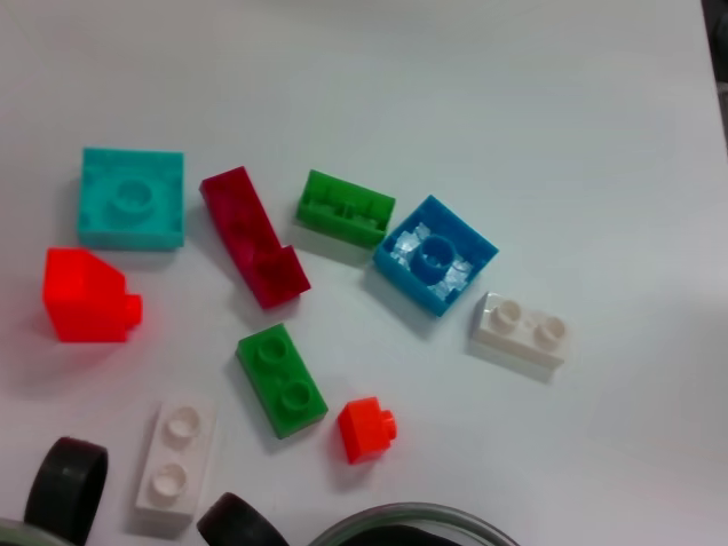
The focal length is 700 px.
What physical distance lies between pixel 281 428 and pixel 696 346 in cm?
15.5

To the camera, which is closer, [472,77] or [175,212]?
[175,212]

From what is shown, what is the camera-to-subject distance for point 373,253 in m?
0.243

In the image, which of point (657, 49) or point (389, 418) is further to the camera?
point (657, 49)

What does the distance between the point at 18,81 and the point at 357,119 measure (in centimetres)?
12.0

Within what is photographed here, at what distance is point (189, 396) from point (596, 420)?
0.435ft

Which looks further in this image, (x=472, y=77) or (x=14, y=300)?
(x=472, y=77)

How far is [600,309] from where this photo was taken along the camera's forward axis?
0.835ft

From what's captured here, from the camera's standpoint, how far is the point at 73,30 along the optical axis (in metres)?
0.256

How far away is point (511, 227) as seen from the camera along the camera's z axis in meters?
0.262

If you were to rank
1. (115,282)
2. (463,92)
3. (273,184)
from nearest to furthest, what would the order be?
(115,282) → (273,184) → (463,92)

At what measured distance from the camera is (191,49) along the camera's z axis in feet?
0.867

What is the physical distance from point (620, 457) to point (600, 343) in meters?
0.039

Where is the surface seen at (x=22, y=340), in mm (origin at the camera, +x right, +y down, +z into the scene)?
(-100, 20, 204)

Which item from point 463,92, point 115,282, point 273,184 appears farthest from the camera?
point 463,92

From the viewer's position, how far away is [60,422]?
0.197 meters

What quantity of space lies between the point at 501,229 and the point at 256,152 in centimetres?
9.4

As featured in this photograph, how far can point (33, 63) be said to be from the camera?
0.807ft

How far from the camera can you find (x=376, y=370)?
0.225 metres

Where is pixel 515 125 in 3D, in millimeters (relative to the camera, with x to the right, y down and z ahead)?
(61, -60, 285)

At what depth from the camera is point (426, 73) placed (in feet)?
0.940

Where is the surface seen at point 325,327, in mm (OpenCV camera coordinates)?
(-13, 18, 227)

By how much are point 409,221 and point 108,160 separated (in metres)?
0.101
